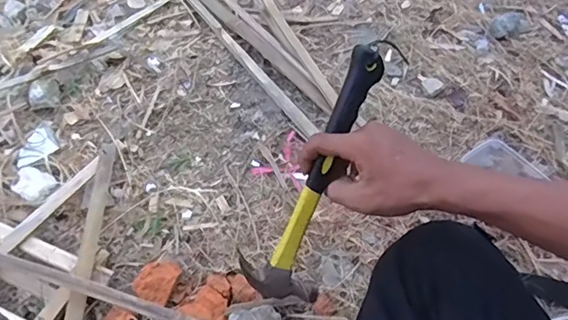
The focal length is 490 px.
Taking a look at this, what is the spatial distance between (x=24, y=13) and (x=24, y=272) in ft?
1.63

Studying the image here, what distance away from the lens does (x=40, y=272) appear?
0.53 metres

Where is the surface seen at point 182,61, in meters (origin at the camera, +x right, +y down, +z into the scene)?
(-0.164, -0.160, 0.783)

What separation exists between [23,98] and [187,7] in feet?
1.00

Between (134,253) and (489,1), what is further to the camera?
(489,1)

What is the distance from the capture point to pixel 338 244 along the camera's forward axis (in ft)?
1.95

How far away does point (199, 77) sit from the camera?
767 millimetres

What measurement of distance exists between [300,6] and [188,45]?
8.45 inches

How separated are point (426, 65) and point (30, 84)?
605mm

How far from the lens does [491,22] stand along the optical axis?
0.80m

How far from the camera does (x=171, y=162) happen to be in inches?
26.74

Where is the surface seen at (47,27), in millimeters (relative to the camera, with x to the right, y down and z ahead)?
(-393, -219, 805)

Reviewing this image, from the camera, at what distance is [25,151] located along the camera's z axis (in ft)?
2.26

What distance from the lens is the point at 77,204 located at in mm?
644

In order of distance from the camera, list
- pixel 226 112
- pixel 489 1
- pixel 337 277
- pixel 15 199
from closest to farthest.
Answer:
1. pixel 337 277
2. pixel 15 199
3. pixel 226 112
4. pixel 489 1

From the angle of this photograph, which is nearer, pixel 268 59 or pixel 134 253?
pixel 134 253

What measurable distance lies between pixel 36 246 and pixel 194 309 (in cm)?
21.0

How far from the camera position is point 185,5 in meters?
0.84

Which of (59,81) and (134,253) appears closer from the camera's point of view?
(134,253)

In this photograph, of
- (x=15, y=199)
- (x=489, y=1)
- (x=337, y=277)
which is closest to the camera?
(x=337, y=277)

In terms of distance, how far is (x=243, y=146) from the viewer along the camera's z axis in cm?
68.7

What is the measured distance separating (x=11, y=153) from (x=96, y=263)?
0.790 feet

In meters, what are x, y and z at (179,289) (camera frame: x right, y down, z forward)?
(-0.125, 0.155, 0.580)
